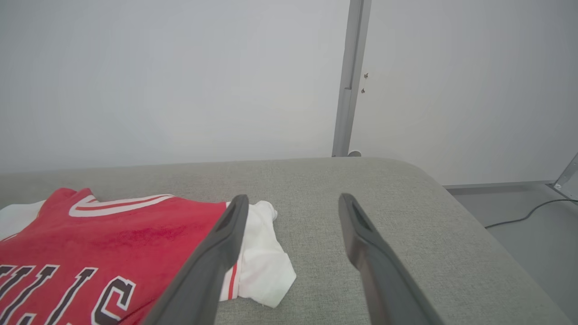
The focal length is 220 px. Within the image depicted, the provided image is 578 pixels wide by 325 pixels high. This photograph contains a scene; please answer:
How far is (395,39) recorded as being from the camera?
1.730 ft

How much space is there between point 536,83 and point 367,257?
919 mm

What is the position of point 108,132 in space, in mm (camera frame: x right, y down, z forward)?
(-436, -70, 533)

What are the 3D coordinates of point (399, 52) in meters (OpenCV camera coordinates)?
(0.271, -0.266, 0.542)

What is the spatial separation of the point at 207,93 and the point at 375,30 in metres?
0.417

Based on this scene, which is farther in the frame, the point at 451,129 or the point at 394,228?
the point at 451,129

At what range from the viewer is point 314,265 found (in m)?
0.239

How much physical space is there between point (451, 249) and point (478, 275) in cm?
3.6

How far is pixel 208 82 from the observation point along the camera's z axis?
511 millimetres

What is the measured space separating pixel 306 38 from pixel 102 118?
1.664 feet

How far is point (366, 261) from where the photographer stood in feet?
0.246

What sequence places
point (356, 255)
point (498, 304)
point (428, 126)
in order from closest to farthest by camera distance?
point (356, 255) < point (498, 304) < point (428, 126)

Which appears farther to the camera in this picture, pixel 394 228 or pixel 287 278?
pixel 394 228

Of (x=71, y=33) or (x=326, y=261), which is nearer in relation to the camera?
(x=326, y=261)

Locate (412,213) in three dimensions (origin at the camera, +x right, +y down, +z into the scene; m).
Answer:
(0.177, 0.074, 0.316)

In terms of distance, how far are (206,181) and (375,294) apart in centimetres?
34.4

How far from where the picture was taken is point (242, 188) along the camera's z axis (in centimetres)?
35.1

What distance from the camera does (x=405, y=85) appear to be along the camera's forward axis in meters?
0.585

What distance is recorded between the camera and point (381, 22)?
0.506m

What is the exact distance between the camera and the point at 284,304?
0.681ft

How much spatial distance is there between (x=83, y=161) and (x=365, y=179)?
2.224 ft

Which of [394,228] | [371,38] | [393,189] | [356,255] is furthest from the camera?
[371,38]

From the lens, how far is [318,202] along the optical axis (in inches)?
12.87
